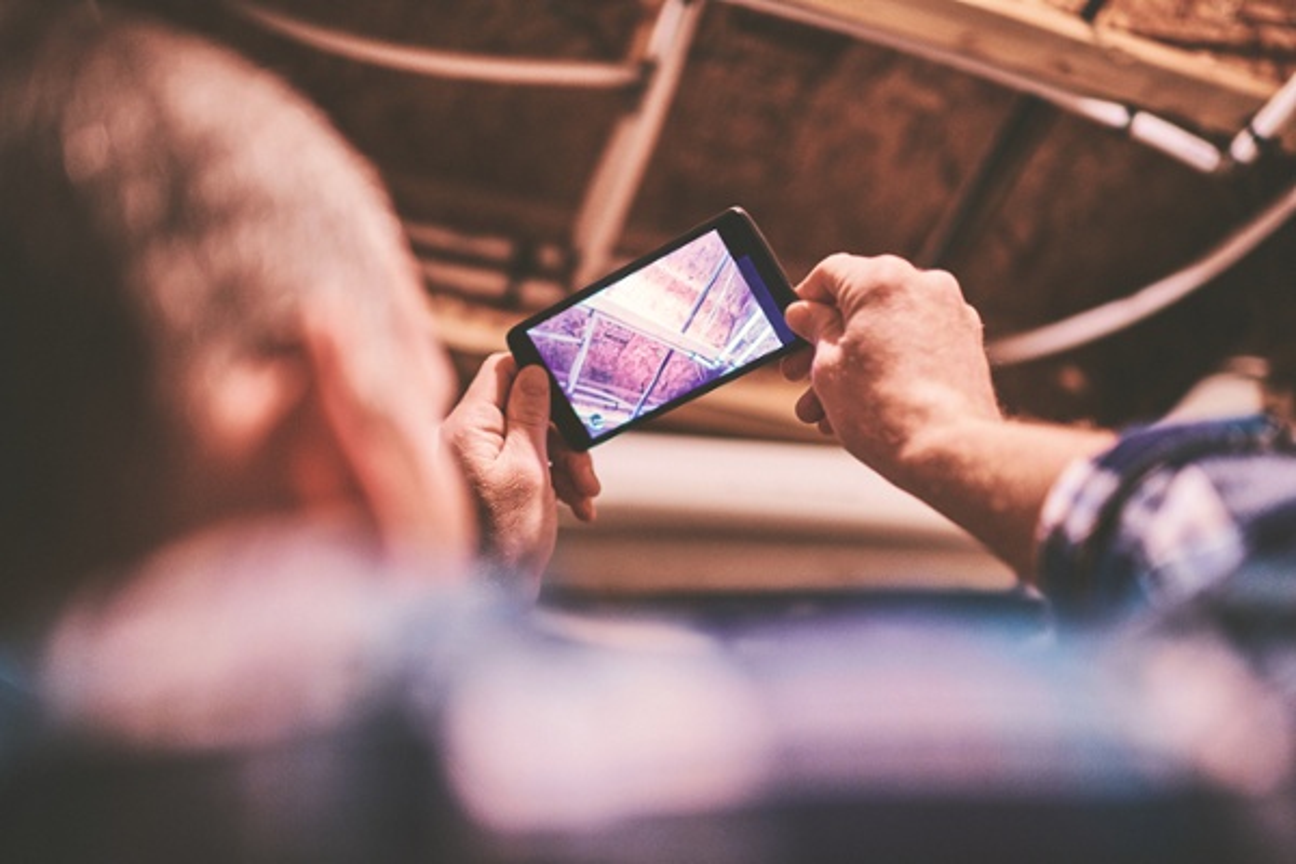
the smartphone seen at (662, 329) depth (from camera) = 25.4 in
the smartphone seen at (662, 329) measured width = 3.0 in
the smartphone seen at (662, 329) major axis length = 5.2 in
